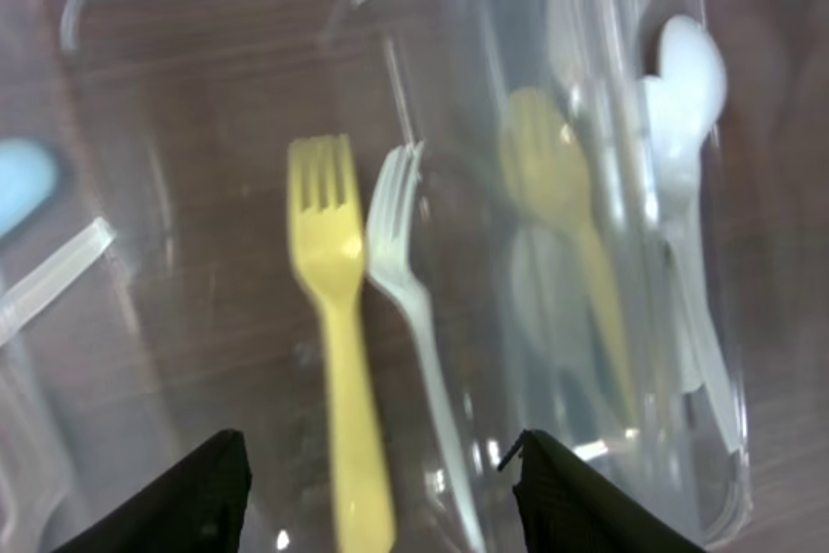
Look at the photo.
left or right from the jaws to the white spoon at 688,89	Right.
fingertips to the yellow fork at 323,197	11.4cm.
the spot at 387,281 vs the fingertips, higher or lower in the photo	Higher.
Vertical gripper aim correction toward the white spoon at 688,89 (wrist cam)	Up.
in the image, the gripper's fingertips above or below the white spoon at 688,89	Below.
